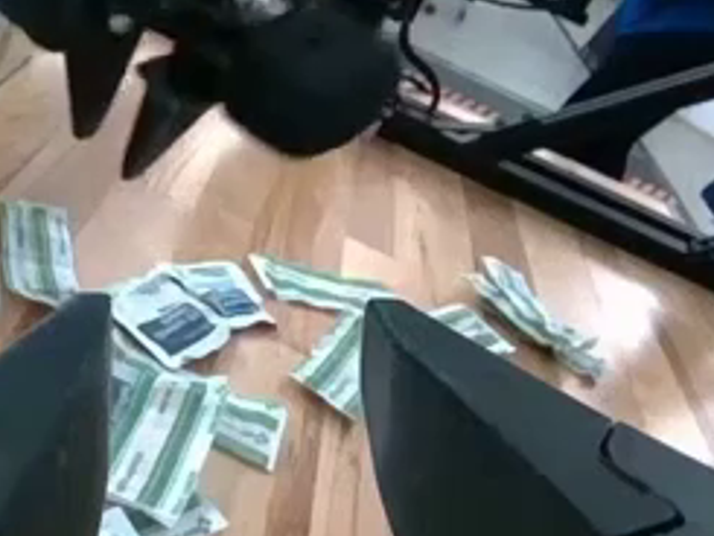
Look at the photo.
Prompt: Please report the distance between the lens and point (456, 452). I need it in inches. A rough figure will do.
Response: 3 in

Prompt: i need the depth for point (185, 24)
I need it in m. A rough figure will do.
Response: 0.33 m

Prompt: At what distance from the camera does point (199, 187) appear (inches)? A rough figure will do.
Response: 22 in

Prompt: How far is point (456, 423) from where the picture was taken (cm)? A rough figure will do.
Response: 8 cm

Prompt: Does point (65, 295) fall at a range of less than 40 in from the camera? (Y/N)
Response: Y

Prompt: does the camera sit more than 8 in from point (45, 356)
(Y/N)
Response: N

